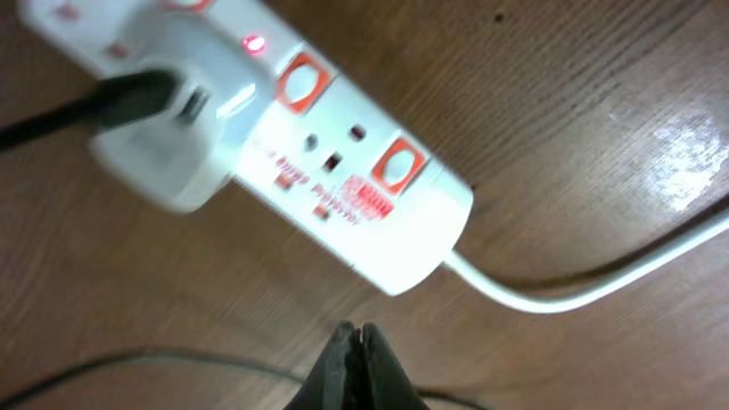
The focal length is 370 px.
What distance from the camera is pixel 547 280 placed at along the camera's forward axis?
0.700ft

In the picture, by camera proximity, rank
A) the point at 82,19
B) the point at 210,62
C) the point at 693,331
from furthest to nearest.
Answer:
the point at 693,331 → the point at 82,19 → the point at 210,62

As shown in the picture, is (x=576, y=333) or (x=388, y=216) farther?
(x=576, y=333)

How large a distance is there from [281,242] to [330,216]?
0.172ft

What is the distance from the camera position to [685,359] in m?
0.229

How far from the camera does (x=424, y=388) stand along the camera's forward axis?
0.828ft

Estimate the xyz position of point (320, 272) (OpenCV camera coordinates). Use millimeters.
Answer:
(-24, 41, 223)

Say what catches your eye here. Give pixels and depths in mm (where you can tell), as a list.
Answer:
- strip [341,187]: 172 mm
- small lit red light [253,42]

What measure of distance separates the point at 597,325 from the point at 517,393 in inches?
2.79

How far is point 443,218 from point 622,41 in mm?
112

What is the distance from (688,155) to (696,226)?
0.041 metres

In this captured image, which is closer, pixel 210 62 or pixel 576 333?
pixel 210 62

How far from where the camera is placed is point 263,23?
0.152 m

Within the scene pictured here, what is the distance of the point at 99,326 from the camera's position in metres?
0.253

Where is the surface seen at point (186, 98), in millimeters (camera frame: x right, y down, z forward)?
(-61, -37, 128)

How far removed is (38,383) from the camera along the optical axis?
11.03 inches

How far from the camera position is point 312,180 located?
0.172 meters

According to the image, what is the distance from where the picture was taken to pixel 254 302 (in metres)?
0.235
